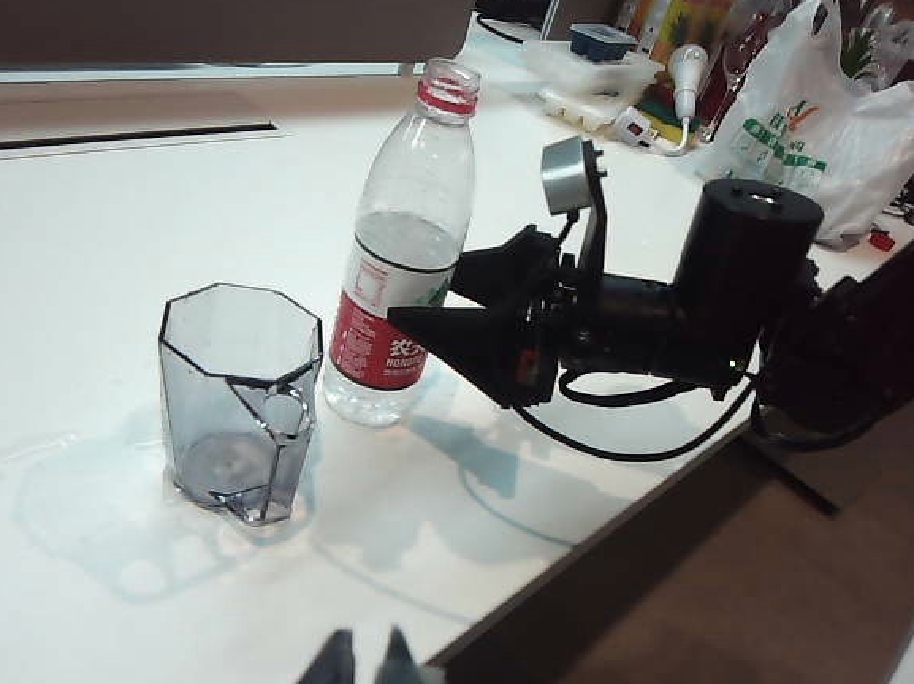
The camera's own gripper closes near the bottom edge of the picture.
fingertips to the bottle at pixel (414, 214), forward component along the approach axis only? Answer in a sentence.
In the pointing direction, the distance still to close between the jaws and the bottle at pixel (414, 214) is 31.6 cm.
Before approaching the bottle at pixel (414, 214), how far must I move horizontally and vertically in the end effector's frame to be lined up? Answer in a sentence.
To line the gripper up with the bottle at pixel (414, 214) in its own frame, it should move 0.8 cm to the left and 3.5 cm down.
